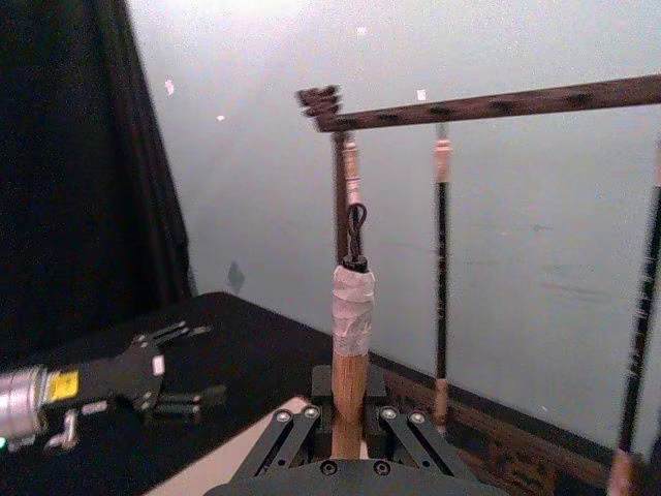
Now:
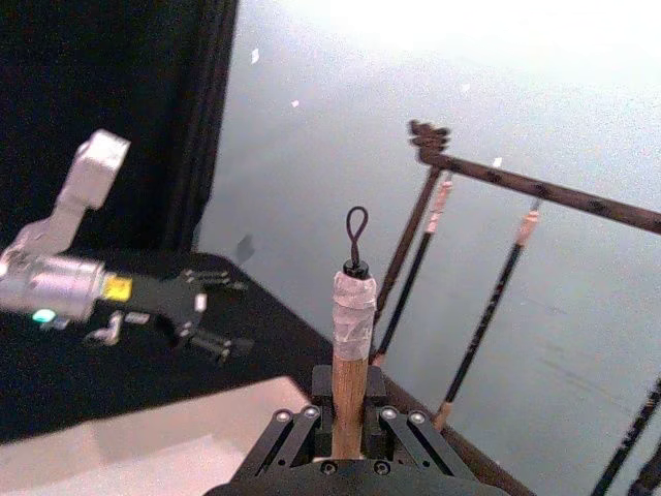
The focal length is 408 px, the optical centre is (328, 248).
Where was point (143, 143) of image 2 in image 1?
[103, 210]
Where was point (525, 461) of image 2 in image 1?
[569, 398]
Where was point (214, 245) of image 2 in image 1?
[209, 283]
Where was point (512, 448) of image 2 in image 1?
[552, 389]
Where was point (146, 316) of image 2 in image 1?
[103, 403]
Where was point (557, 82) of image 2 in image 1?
out of view
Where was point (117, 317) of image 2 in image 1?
[70, 416]
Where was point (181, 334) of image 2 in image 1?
[142, 407]
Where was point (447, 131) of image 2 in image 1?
[335, 88]
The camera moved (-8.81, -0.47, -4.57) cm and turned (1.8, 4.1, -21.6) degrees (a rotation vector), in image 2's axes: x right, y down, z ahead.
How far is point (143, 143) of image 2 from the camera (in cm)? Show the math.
Same point in image 1: (103, 210)
Lens distortion: small
With the camera's turn undone = (103, 210) rotated by (-1.8, -4.1, 21.6) degrees = (94, 133)
Disparity in x = 94 − 143 = -49 px
Pixels from centre = 94 − 328 = -234 px
Depth = (focal length × move right − pixels from centre × move ahead) ÷ disparity = (408 × (-8.81) − (-234) × (-4.57)) ÷ (-49) = (-3594.48 − 1069.38) ÷ (-49) = -4663.86 ÷ (-49) = 95.2 cm
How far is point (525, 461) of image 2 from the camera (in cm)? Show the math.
Same point in image 1: (569, 398)
Lens distortion: small
With the camera's turn undone = (569, 398) rotated by (-1.8, -4.1, 21.6) degrees = (463, 479)
Disparity in x = 463 − 525 = -62 px
Pixels from centre = 463 − 328 = 135 px
Depth = (focal length × move right − pixels from centre × move ahead) ÷ disparity = (408 × (-8.81) − 135 × (-4.57)) ÷ (-62) = (-3594.48 − (-616.95)) ÷ (-62) = -2977.53 ÷ (-62) = 48.0 cm
